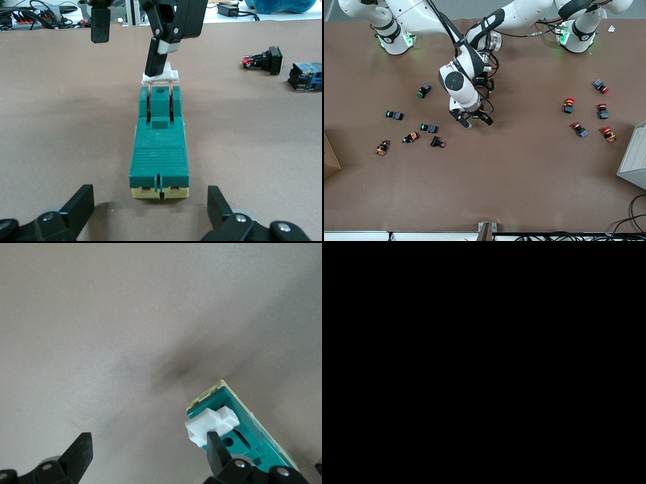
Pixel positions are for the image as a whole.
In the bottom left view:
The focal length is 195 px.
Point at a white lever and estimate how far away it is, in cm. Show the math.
Location: (209, 426)
Endpoints: (188, 436), (232, 411)
Apparent span = √((232 − 188)² + (436 − 411)²) = 51 px
Real span ≈ 4.1 cm
Depth = focal length × real span ÷ apparent span = 195 × 4.1 ÷ 51 = 15.7 cm
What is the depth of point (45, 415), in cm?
24.6
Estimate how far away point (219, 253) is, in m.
0.159
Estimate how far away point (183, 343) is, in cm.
18.6
